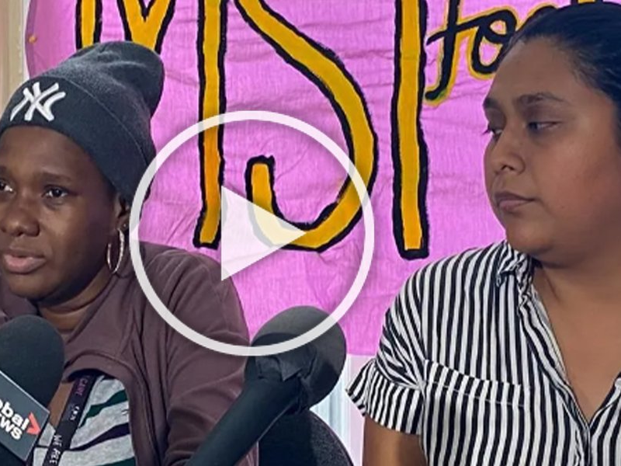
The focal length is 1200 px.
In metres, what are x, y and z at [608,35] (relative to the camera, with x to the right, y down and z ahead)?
(0.27, -0.18, 1.11)

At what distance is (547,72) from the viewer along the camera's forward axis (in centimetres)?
110

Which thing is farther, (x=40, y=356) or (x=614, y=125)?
(x=614, y=125)

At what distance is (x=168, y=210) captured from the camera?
1478 millimetres

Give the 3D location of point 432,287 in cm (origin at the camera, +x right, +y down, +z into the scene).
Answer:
(12, 5, 120)

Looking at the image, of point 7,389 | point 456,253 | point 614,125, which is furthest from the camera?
point 456,253

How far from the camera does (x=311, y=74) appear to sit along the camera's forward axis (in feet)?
4.73

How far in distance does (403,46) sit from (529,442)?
1.71 feet

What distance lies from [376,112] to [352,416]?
37cm

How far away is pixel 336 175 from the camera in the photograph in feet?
4.71

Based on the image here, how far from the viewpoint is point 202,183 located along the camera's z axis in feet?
4.83

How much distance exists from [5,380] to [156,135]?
812 millimetres

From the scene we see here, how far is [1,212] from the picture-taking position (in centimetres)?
117

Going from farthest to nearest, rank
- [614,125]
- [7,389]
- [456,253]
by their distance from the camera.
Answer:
[456,253], [614,125], [7,389]

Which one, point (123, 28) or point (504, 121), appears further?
point (123, 28)

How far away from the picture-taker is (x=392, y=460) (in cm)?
116

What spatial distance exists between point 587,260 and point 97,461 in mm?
495

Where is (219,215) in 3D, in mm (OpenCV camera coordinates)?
(-111, -21, 1465)

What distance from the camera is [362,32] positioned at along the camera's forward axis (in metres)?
1.43

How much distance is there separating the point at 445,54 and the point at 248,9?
255mm

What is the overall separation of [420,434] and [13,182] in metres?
0.47

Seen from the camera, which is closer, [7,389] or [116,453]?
[7,389]

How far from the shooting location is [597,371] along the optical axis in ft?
3.63
